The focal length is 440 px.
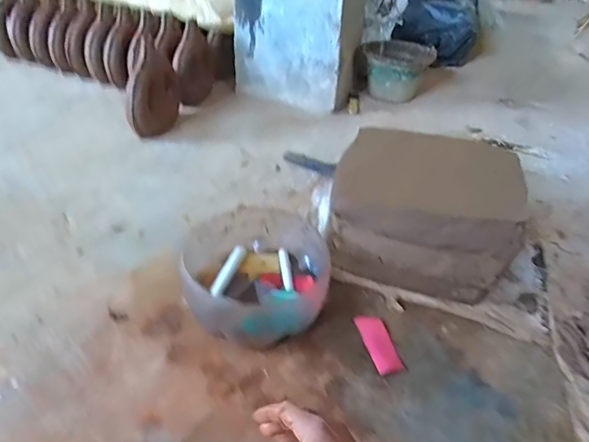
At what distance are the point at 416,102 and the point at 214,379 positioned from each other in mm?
1172

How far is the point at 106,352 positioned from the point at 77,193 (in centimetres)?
45.6

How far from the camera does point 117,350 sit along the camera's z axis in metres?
0.688

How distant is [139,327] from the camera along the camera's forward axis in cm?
72.5

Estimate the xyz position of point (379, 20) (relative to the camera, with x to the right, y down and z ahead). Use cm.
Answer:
(30.2, -71.2, 156.2)

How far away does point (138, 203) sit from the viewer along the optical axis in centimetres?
96.6

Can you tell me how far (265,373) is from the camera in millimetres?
676

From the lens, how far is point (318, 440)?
393 mm

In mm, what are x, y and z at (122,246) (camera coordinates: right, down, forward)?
(-345, 50, 881)

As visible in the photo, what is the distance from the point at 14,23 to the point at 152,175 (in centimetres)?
88.9

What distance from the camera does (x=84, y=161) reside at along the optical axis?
109.0 centimetres

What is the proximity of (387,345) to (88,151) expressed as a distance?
87.9cm

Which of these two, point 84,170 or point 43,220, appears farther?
point 84,170

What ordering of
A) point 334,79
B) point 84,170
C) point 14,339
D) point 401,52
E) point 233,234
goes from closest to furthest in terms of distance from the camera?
point 14,339 → point 233,234 → point 84,170 → point 334,79 → point 401,52

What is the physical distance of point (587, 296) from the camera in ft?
2.679

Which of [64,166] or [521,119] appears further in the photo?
[521,119]

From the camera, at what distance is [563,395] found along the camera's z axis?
0.667 metres

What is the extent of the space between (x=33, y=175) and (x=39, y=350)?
0.522 m

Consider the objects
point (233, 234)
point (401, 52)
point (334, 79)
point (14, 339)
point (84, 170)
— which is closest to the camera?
point (14, 339)

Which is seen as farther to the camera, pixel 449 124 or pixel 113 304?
pixel 449 124

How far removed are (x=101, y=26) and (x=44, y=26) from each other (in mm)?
220

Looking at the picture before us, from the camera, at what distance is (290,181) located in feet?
3.584

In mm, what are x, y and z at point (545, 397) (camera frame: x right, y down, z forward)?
(379, 266, 664)
